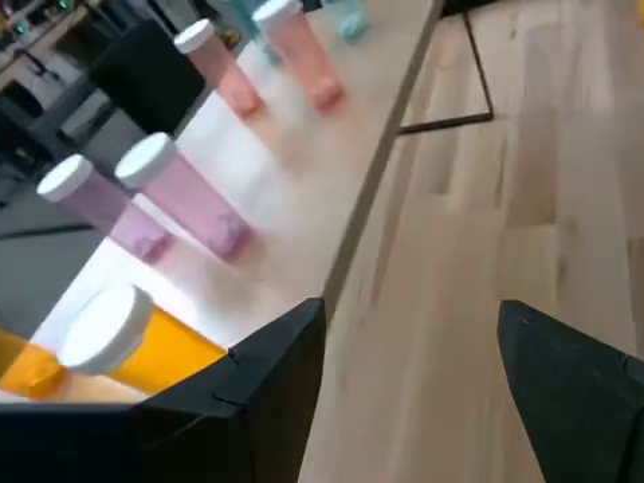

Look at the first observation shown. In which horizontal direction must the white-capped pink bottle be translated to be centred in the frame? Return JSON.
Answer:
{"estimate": "right"}
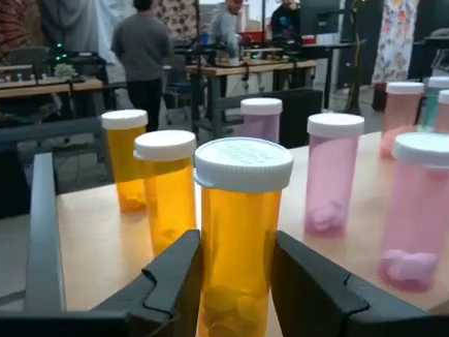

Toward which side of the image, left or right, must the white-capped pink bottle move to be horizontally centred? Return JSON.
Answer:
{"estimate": "left"}
